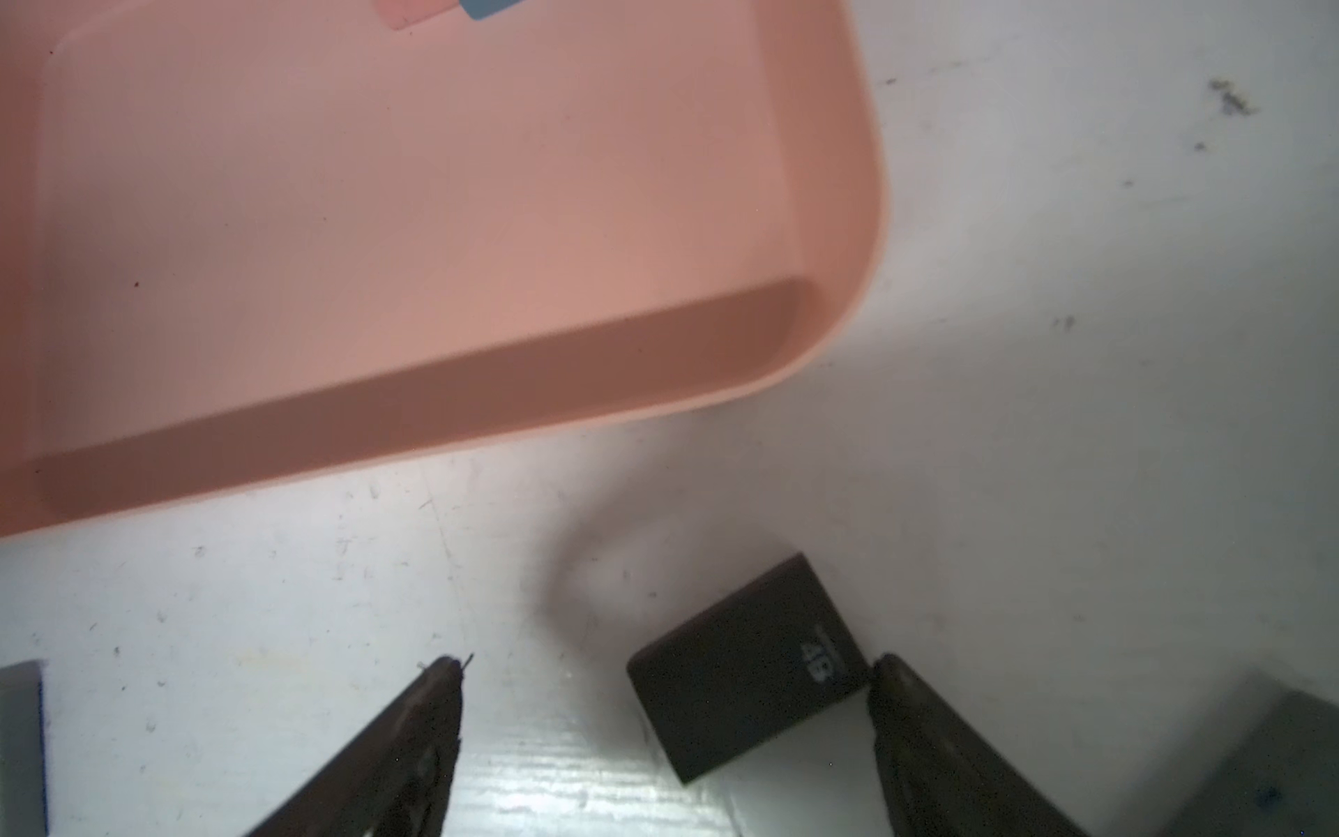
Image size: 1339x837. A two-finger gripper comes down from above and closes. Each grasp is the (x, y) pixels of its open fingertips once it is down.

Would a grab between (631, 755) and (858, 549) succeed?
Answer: Yes

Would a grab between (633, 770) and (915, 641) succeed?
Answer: Yes

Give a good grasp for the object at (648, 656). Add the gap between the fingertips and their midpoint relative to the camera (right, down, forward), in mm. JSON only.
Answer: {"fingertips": [[686, 557], [805, 776]], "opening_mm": 48, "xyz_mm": [17, 50, 103]}

